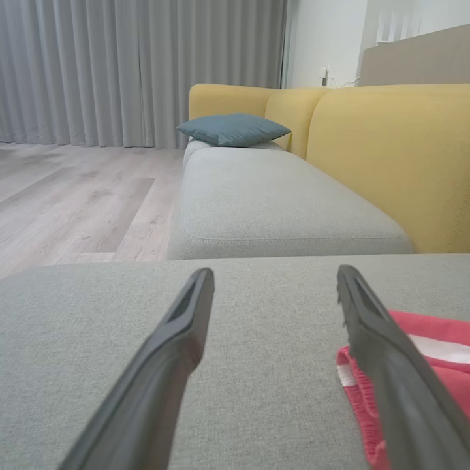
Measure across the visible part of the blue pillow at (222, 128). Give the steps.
Actual size ~ 64.0 cm
Endpoints: (177, 127), (289, 131)
Size in pixels = sqrt((289 - 177)**2 + (131 - 127)**2) = 112 px
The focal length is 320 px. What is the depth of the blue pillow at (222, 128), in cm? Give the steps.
Distance from the camera = focal length * actual size / size in pixels = 320 * 64.0 / 112 = 182.9 cm
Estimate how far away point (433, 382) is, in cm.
6.6
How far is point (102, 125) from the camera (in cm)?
331.1
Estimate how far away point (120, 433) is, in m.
0.054
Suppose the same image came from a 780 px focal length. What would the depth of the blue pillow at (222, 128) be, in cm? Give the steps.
Distance from the camera = focal length * actual size / size in pixels = 780 * 64.0 / 112 = 445.7 cm
